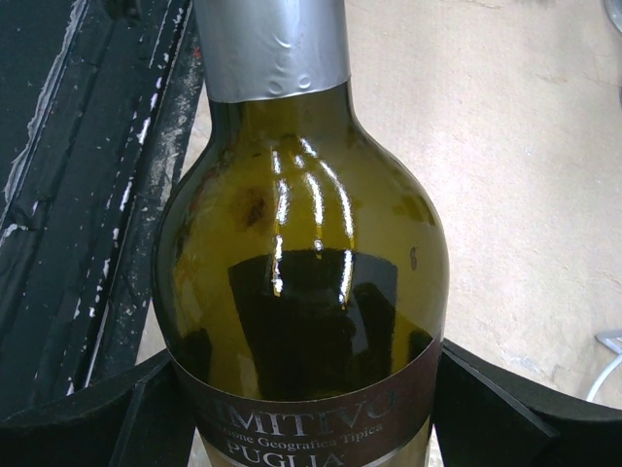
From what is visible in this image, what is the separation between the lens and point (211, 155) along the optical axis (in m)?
0.090

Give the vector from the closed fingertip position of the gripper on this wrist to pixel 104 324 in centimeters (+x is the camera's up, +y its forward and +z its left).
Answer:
(-1.4, 9.4, 11.8)

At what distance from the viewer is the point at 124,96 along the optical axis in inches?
10.90

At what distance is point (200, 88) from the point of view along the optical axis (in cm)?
29.7

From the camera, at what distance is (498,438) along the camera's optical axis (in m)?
0.082

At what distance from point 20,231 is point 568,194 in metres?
0.361

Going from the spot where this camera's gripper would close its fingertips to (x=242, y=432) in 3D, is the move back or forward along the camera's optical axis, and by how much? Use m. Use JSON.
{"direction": "back", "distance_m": 0.057}

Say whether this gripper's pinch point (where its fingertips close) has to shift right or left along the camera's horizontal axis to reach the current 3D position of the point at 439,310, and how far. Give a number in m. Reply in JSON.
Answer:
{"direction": "right", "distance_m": 0.029}

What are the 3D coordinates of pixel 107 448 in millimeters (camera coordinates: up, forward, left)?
(-37, 73, 35)

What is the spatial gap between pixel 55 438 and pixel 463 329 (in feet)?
0.806

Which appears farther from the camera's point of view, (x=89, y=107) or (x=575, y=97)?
(x=575, y=97)

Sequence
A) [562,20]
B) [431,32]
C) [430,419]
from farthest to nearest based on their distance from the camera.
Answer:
[562,20], [431,32], [430,419]

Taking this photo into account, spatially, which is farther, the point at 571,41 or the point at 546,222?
the point at 571,41

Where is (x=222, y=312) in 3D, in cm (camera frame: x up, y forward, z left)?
(-1.5, 8.2, 1.7)

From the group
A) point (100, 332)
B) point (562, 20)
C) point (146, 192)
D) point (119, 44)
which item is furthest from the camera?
point (562, 20)

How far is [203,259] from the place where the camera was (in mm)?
84

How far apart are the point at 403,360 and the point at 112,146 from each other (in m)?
0.243

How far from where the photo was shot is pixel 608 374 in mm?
267

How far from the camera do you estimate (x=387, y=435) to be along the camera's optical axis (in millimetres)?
92

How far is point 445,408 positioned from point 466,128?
0.243m

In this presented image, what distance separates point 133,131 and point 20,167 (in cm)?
6.7

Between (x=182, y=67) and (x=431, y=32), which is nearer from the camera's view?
(x=182, y=67)

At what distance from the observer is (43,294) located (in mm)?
236

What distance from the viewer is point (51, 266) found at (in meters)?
0.241

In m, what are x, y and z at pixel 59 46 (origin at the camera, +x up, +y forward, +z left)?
(0.121, 0.276, 0.163)

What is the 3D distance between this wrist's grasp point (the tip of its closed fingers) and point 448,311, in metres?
0.149

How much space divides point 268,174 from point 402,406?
0.189ft
